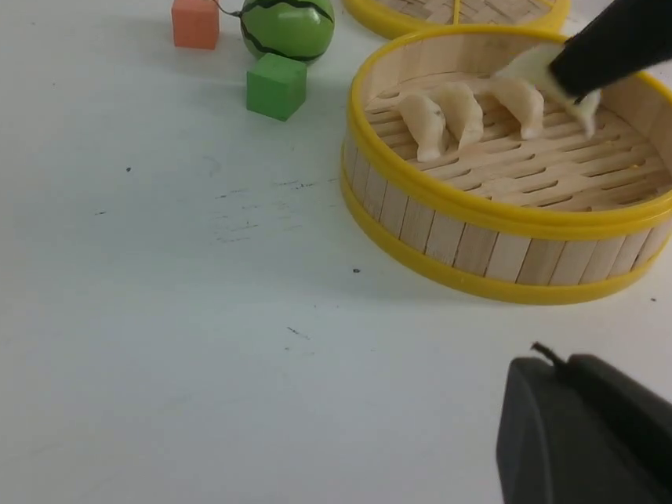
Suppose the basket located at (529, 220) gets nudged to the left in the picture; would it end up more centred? yes
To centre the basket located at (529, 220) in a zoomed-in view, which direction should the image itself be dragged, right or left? left
